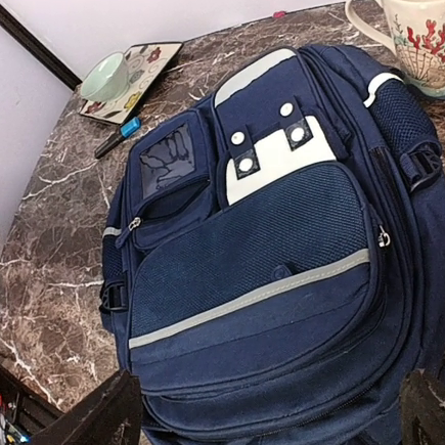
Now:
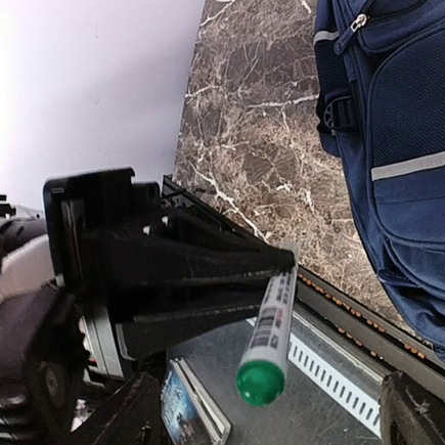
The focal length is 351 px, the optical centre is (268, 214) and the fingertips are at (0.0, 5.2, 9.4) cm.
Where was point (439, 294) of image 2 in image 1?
[182, 433]
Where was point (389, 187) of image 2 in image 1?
[140, 353]
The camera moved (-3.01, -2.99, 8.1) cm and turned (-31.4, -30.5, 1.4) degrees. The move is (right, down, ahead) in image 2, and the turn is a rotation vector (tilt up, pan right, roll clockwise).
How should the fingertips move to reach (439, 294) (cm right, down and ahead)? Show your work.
In image 1: (182, 433)
Lens distortion: too large to triangulate
Estimated depth ~ 20.3 cm
Right of the camera ~ 10.9 cm
Down from the camera ~ 5.1 cm
Offset = (right, down, depth) - fingertips = (10.9, 5.1, 20.3) - (0.0, 5.2, 9.4) = (10.9, -0.1, 10.9) cm
Between the fingers? no
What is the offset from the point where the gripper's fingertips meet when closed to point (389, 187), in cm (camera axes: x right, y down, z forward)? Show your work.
In image 1: (140, 353)
Lens distortion: too large to triangulate
Estimated depth ~ 23.0 cm
Right of the camera ~ 8.2 cm
Down from the camera ~ -1.8 cm
Offset = (right, down, depth) - fingertips = (8.2, -1.8, 23.0) - (0.0, 5.2, 9.4) = (8.2, -7.0, 13.6) cm
Between the fingers? no
